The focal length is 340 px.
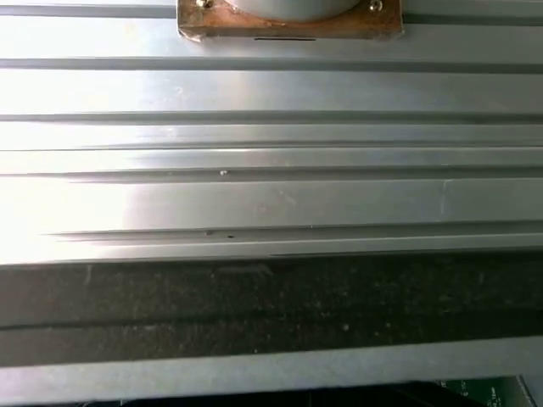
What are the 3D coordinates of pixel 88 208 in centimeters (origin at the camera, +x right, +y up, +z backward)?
(-12.0, 0.0, -22.0)

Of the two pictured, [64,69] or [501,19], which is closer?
[64,69]

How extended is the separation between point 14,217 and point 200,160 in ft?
0.414

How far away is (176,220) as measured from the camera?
0.732ft

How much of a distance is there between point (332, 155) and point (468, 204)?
0.104 metres

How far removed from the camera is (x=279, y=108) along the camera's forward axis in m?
0.235

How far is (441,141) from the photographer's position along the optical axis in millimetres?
240

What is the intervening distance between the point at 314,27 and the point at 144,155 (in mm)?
148

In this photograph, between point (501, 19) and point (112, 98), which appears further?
point (501, 19)

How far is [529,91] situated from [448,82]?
63mm

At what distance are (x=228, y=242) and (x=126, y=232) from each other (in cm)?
6.7

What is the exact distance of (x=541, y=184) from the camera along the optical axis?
24.1 centimetres

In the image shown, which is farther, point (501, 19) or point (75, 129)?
point (501, 19)

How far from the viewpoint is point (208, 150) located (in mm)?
229

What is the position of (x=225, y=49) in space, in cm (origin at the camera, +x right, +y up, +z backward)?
(-3.2, 11.2, -23.5)

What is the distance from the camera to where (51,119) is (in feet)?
0.733

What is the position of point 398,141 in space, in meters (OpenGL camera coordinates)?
(0.091, 0.048, -0.238)

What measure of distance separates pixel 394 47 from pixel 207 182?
16.8cm

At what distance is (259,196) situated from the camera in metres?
0.228

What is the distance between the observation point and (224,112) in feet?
0.760

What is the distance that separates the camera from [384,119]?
23.9cm
